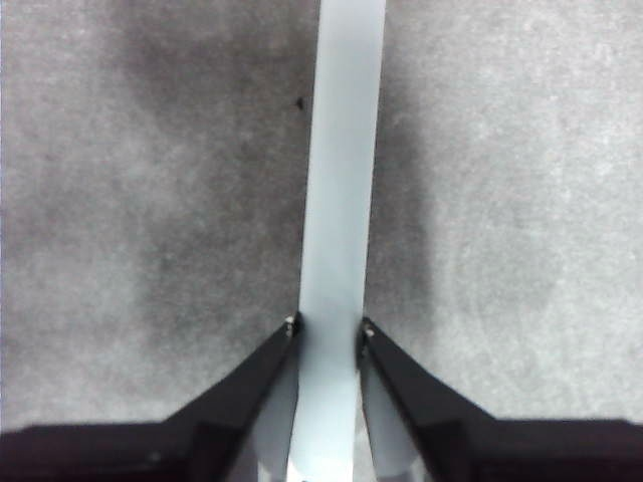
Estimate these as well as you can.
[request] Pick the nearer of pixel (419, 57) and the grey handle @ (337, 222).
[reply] The grey handle @ (337, 222)
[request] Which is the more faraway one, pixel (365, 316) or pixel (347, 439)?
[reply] Pixel (365, 316)
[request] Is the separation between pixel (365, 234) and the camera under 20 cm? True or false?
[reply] True
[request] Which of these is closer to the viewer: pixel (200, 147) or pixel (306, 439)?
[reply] Pixel (306, 439)
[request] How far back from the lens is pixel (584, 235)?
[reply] Roughly 17.1 cm
